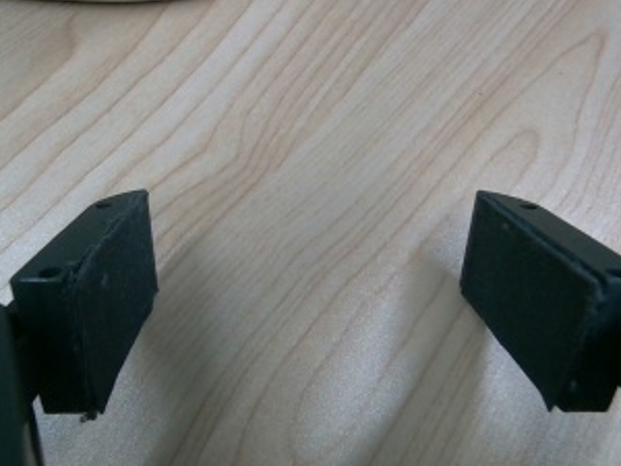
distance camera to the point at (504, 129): 5.1 inches
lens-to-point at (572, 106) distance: 5.3 inches
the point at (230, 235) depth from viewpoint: 4.3 inches
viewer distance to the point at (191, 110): 4.9 inches
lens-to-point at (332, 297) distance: 4.1 inches
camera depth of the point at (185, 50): 5.2 inches
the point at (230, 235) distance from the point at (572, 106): 4.1 inches
